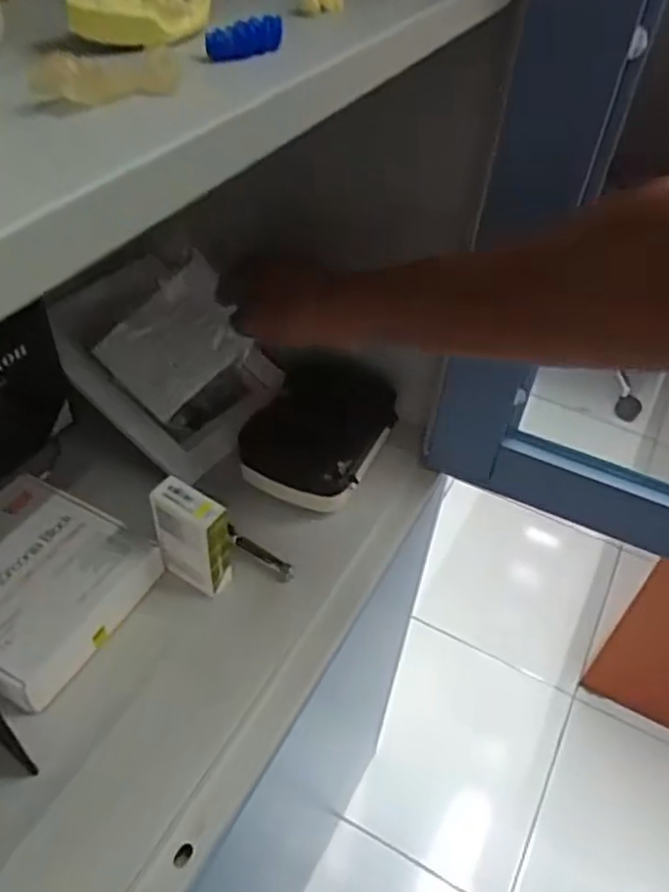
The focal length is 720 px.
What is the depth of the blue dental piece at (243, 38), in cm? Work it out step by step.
Endpoints: (205, 48), (283, 30)
Physical size: about 2.9 cm
Size in pixels = sqrt((283 - 205)^2 + (48 - 30)^2) = 80 px
Distance from the camera = focal length * physical size / size in pixels = 720 * 2.9 / 80 = 26.1 cm
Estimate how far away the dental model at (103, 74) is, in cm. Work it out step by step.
Endpoints: (27, 81), (179, 76)
Physical size: about 4.6 cm
Size in pixels = sqrt((179 - 27)^2 + (81 - 76)^2) = 152 px
Distance from the camera = focal length * physical size / size in pixels = 720 * 4.6 / 152 = 21.8 cm
